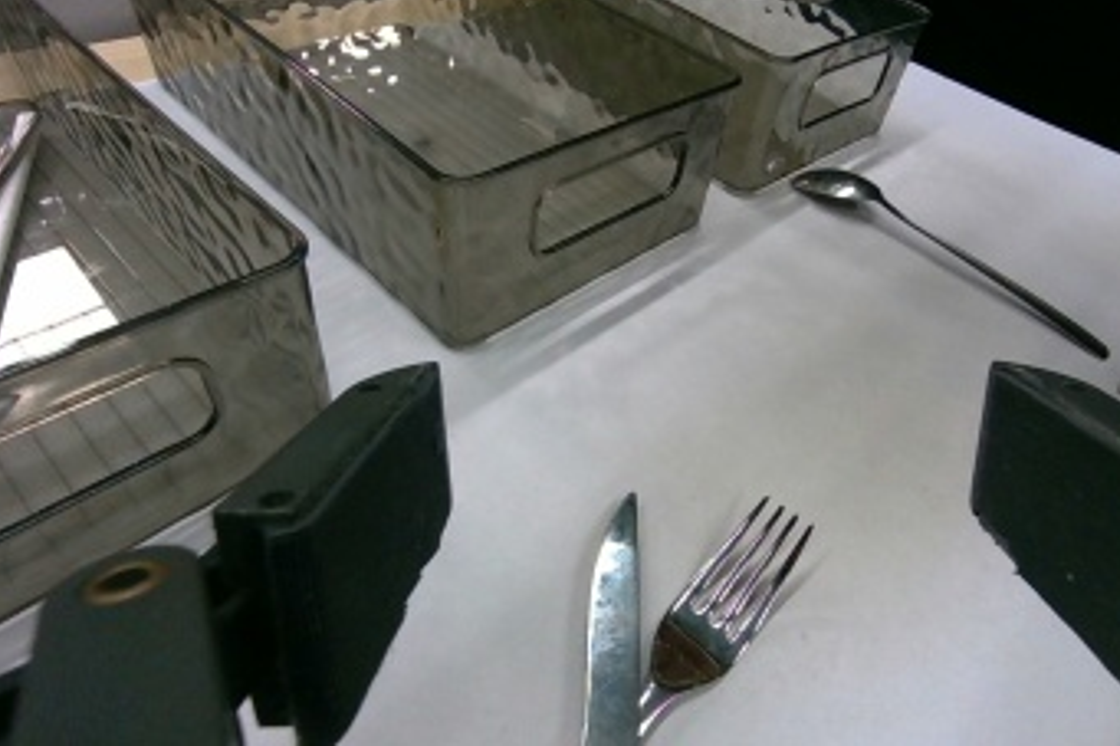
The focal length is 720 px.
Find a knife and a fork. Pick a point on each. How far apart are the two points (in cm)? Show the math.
Knife: at (615, 612), depth ≈ 20.8 cm
Fork: at (711, 622), depth ≈ 21.1 cm
Offset across the image ≈ 2.8 cm
Depth offset = 21.1 - 20.8 = 0.3 cm
Straight-line distance = sqrt(offset across the image^2 + depth offset^2) = sqrt(2.8^2 + 0.3^2) = 2.8 cm
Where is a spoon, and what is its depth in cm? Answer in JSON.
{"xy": [832, 185], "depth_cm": 39.3}
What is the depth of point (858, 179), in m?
0.40
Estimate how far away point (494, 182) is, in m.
0.23
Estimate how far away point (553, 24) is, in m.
0.37
